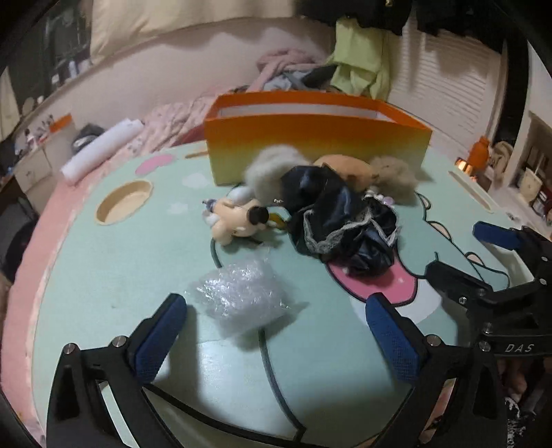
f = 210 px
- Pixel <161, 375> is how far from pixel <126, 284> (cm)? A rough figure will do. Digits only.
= 7
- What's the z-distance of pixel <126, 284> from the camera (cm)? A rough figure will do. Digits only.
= 12
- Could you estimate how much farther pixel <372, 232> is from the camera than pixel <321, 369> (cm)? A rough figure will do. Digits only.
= 2
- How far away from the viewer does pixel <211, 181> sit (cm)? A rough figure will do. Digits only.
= 21
